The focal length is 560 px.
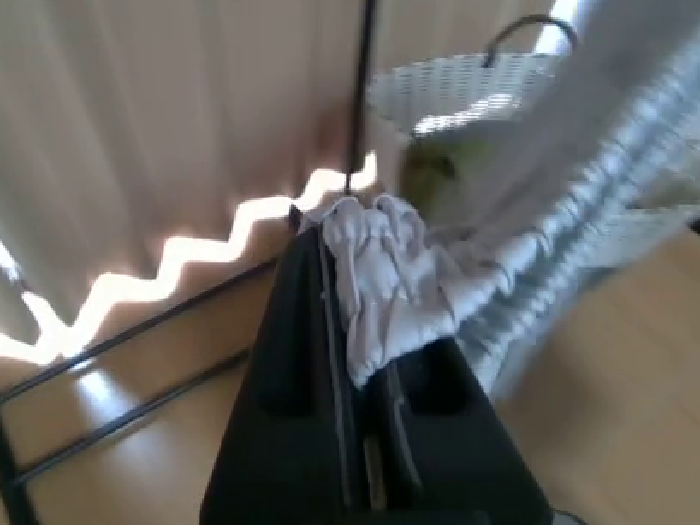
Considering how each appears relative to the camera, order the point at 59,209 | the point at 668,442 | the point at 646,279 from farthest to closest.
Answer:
the point at 646,279 → the point at 668,442 → the point at 59,209

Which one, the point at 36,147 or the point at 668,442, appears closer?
the point at 36,147

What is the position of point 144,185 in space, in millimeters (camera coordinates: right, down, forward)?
(-383, -145, 1020)

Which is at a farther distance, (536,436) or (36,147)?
(536,436)

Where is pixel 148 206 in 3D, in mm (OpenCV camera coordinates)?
(-391, -110, 1059)

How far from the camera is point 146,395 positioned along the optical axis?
3.469 ft

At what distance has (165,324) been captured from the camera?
114.5cm

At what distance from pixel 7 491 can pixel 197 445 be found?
1.074 ft

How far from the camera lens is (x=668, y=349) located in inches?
47.27

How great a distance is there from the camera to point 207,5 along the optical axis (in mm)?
843

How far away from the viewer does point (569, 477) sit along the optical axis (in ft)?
3.387

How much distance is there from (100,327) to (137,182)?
33.7 cm

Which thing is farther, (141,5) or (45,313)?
(45,313)

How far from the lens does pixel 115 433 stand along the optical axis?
100.7 cm

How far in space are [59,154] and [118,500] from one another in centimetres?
60.1

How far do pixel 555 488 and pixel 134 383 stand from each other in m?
0.802

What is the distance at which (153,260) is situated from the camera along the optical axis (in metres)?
1.157

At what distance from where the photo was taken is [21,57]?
71.9 centimetres

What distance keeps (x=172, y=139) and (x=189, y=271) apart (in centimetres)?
34.1

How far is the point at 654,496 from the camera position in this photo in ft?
3.388

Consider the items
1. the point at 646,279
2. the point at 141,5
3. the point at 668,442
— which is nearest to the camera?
the point at 141,5

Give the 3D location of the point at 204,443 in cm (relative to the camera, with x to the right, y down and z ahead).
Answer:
(-26.9, 33.6, 101.4)

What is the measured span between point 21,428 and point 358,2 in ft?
3.308
